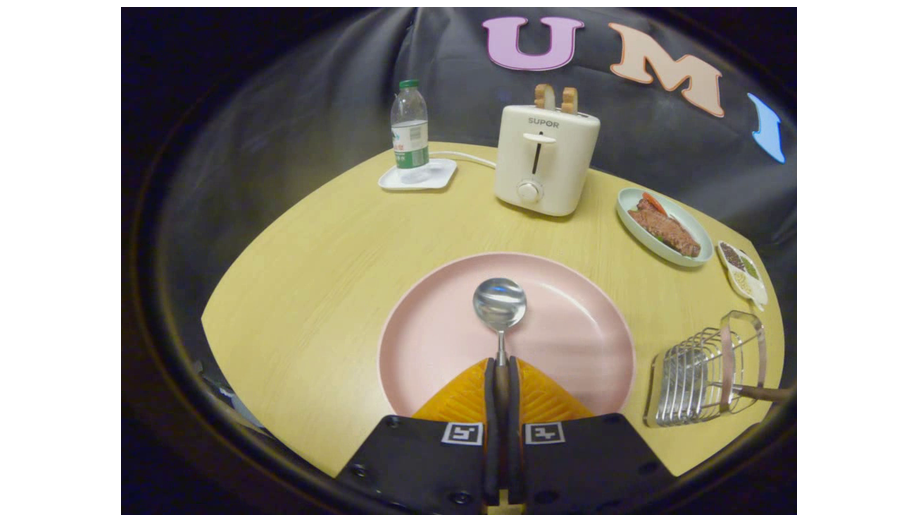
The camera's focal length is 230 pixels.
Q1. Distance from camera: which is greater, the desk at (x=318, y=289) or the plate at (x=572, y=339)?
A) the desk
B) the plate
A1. A) the desk

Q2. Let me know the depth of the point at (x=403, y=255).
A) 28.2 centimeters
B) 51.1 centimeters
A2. A) 28.2 centimeters

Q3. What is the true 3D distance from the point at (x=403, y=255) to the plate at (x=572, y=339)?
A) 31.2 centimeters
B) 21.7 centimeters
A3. B) 21.7 centimeters

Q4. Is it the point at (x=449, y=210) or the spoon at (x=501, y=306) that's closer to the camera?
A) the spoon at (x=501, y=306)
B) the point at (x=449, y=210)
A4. A) the spoon at (x=501, y=306)

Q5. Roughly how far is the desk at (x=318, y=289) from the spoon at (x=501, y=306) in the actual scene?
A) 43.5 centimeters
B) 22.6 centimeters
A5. B) 22.6 centimeters

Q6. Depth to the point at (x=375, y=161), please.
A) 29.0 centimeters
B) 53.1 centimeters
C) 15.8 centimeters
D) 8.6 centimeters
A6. B) 53.1 centimeters

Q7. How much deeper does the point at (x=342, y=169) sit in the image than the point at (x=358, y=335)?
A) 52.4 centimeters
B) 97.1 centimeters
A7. A) 52.4 centimeters

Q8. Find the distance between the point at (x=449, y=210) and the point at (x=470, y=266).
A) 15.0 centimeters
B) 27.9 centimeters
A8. A) 15.0 centimeters

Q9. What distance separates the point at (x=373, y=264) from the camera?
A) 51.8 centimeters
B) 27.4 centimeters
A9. B) 27.4 centimeters

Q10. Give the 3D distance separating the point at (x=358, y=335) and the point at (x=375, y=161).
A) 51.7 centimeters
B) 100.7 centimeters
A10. A) 51.7 centimeters

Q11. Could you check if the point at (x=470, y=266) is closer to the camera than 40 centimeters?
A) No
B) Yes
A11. B) Yes

